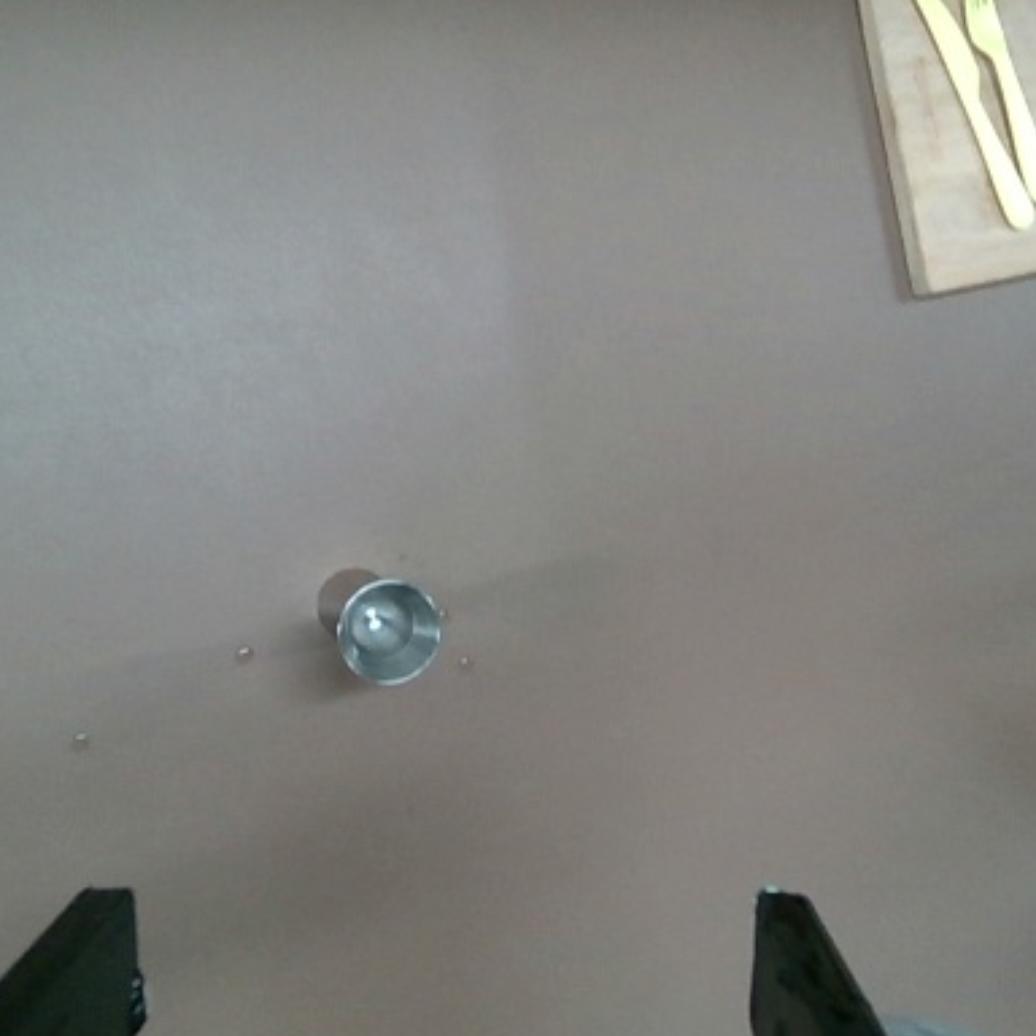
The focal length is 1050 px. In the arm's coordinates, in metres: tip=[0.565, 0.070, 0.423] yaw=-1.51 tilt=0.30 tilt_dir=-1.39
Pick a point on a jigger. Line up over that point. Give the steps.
Jigger: pixel (387, 629)
Where the gripper would land: (269, 594)
Gap right in the picture ≈ 0.047 m
Gap up in the picture ≈ -0.006 m
Picture right, in the arm's axes = (cos(yaw), sin(yaw)) = (cos(-1.51), sin(-1.51)) = (0.061, -0.998)
Picture up, in the arm's axes = (-sin(yaw), cos(yaw)) = (0.998, 0.061)
Move = gap right × picture right + gap up × picture up = 0.047 × (0.061, -0.998) + (-0.006) × (0.998, 0.061) = (-0.003, -0.047) m
New position = tip + move = (0.565, 0.070) + (-0.003, -0.047) = (0.562, 0.023) m
Length of the move = √((-0.003)² + (-0.047)²) = 0.047 m
Lined up to begin with (within 0.02 m)? 0.047 ≥ 0.02, so no
